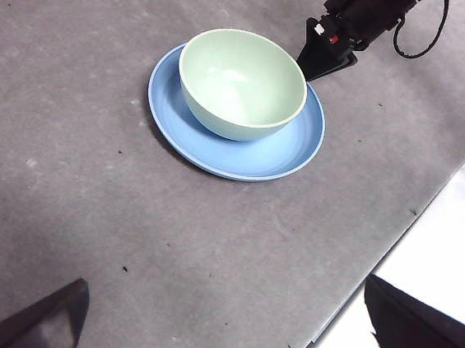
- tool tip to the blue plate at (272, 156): 304 millimeters
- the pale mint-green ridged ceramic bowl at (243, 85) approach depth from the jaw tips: 367 millimeters
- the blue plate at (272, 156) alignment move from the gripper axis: 48 millimeters right and 31 millimeters down
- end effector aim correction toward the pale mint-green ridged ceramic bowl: 17 millimeters right and 40 millimeters up
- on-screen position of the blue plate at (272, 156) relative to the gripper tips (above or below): above
